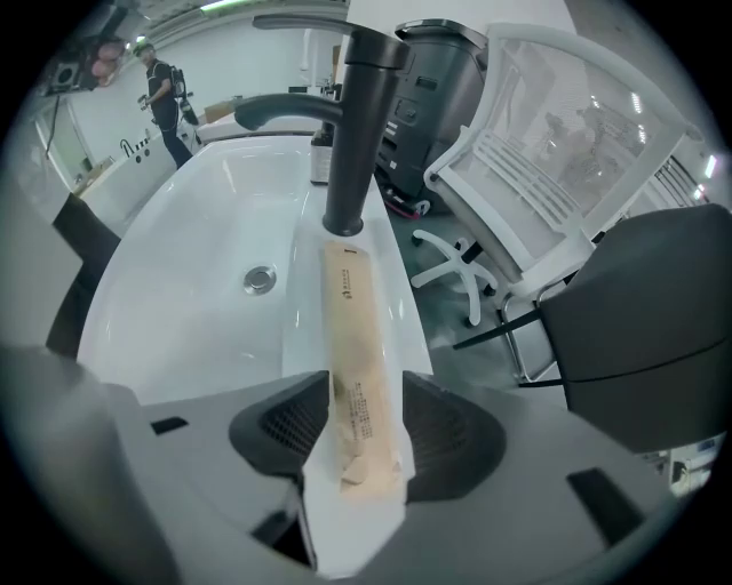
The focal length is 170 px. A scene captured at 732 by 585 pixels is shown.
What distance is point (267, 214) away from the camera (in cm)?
32.6

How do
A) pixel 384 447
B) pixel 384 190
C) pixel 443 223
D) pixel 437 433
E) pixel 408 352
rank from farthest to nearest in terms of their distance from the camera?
pixel 443 223 > pixel 384 190 > pixel 408 352 > pixel 384 447 > pixel 437 433

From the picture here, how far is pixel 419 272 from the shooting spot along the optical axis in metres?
0.792

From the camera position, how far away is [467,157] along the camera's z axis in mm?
396

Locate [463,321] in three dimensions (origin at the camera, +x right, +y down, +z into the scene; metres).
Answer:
(0.433, 0.141, 0.698)

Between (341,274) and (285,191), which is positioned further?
(285,191)

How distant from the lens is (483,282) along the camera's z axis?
0.832 metres

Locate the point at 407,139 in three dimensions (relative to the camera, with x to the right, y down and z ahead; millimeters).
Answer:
(207, -746, 684)

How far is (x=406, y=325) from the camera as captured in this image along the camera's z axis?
5.81 inches

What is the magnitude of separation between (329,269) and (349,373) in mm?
88

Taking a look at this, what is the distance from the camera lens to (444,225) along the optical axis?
1.012 meters

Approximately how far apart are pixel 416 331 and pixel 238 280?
29.7cm

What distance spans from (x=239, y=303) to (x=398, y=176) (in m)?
0.948

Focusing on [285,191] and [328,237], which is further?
[285,191]

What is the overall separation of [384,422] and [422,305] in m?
0.619

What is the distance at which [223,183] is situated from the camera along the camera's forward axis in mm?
268

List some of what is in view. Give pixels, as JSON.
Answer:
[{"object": "black faucet", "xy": [353, 126]}, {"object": "white chair", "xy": [549, 170]}]

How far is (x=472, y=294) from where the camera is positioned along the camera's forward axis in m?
0.652
